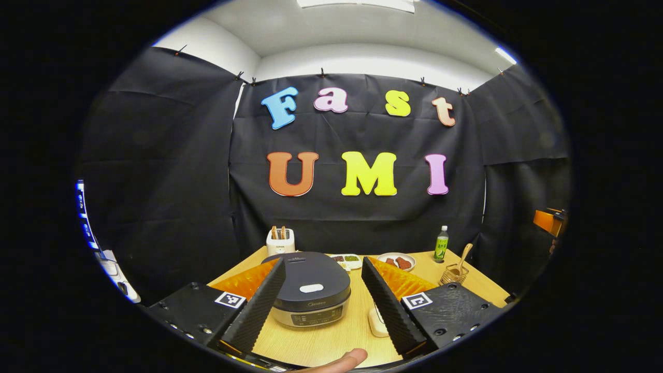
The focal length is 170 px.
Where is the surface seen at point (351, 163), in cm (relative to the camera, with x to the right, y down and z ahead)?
(12.8, -18.1, 102.7)

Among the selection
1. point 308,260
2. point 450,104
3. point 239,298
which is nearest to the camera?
point 239,298

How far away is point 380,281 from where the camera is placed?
0.095 meters

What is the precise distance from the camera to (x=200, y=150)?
0.721 m

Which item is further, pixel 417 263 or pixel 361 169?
pixel 361 169

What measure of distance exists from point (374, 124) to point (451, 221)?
93.6 cm

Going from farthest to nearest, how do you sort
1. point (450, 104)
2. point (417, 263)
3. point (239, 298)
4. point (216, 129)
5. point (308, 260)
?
point (450, 104), point (216, 129), point (417, 263), point (308, 260), point (239, 298)

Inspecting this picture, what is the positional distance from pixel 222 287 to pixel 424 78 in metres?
1.719

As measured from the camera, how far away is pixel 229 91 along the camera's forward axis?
0.812 metres

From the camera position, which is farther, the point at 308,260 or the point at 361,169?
the point at 361,169

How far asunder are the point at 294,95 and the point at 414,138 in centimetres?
90.0

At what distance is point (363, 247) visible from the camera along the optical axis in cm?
101.1

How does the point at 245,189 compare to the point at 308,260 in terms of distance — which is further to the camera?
the point at 245,189

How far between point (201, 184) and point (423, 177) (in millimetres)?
1393

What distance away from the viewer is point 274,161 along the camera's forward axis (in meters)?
0.993

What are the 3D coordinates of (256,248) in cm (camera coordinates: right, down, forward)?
(-52.5, 47.5, 100.1)

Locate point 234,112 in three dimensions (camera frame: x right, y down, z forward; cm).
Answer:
(-71.5, -64.2, 94.0)

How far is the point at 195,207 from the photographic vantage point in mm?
707

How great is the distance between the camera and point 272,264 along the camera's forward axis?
124mm

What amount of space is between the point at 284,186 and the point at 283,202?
0.372 feet

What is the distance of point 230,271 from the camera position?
21.82 inches

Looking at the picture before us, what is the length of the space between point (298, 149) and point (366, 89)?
0.700 m

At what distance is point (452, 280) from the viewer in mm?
378
